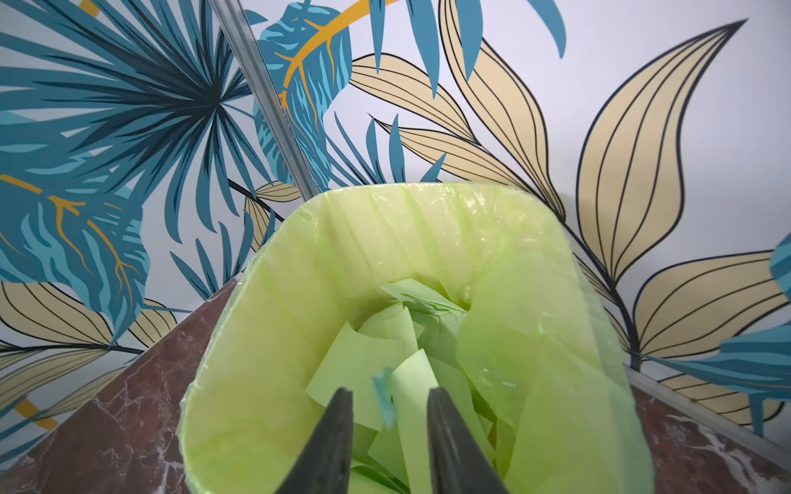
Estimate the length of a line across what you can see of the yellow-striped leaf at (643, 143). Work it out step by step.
Physical size ~ 19.5 cm
Edges: (605, 266), (674, 47)
Size in pixels = sqrt((674 - 605)**2 + (266 - 47)**2) = 230 px
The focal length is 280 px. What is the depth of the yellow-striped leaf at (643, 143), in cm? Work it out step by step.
Depth = focal length * physical size / size in pixels = 280 * 19.5 / 230 = 23.7 cm
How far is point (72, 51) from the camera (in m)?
0.348
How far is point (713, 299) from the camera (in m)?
0.261
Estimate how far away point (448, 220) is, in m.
0.245
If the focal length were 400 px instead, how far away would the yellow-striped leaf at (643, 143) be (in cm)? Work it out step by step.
Depth = focal length * physical size / size in pixels = 400 * 19.5 / 230 = 33.9 cm
